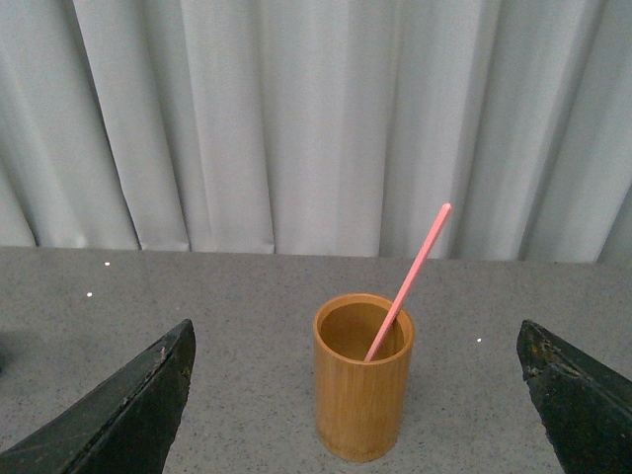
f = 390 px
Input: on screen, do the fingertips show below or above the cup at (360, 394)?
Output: Above
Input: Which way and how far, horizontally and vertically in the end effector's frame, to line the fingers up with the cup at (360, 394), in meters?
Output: Right by 0.026 meters / down by 0.183 meters
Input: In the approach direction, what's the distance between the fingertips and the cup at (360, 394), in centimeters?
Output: 12.7 centimeters
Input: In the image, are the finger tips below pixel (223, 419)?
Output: No
